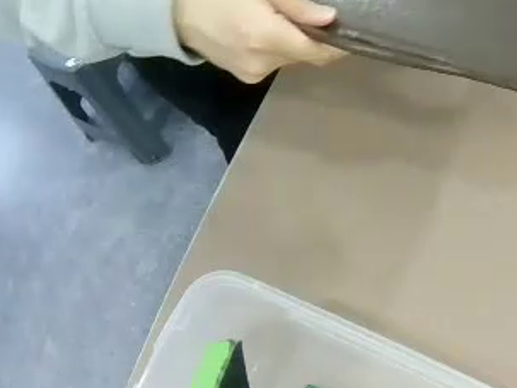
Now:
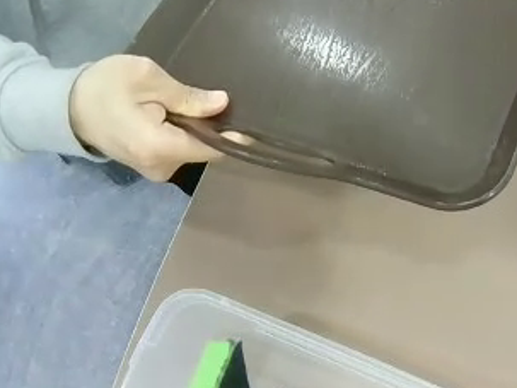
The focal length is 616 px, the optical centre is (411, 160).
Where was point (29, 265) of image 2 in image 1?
[50, 243]
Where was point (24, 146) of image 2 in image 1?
moved
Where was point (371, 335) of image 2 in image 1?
[405, 325]
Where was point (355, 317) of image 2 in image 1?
[390, 305]
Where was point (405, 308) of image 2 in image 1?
[442, 298]
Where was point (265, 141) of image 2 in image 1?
moved
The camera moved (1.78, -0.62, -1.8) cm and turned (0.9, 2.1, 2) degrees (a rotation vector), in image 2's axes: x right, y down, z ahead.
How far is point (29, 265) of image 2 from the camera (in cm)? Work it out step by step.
Match in image 1: (50, 243)
Lens distortion: too large to triangulate
Depth ≈ 144.7 cm
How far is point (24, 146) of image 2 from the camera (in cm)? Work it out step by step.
Match in image 1: it moved, so can't triangulate
Depth ≈ 42.0 cm
